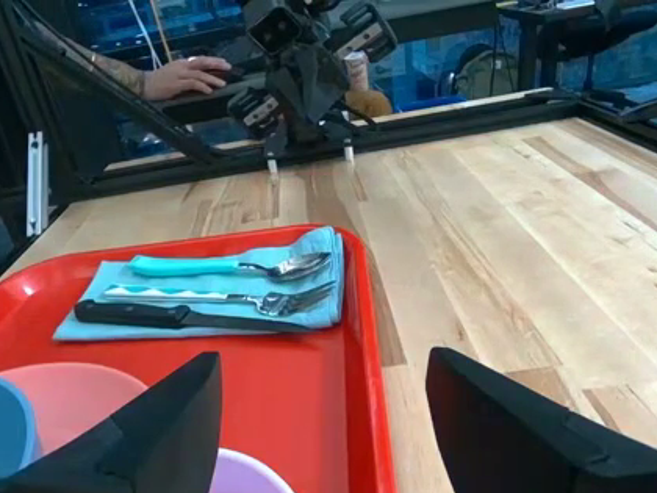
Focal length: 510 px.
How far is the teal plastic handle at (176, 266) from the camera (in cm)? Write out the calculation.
Actual span ≈ 10.3 cm
Opposite edges: (130, 266), (238, 266)
Apparent span = 238 − 130 = 108 px
Depth = focal length × actual span / apparent span = 510 × 10.3 / 108 = 48.6 cm
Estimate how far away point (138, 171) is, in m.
0.780
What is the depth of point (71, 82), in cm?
68.0
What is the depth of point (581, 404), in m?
0.275
